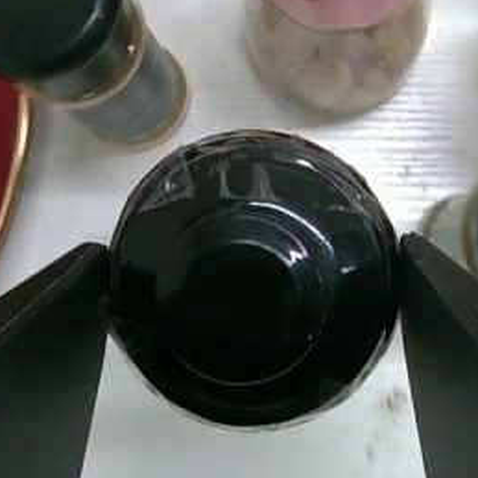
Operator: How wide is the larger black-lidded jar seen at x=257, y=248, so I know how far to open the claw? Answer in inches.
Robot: 2.0 in
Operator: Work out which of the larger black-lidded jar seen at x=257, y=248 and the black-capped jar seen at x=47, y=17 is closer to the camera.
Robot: The larger black-lidded jar
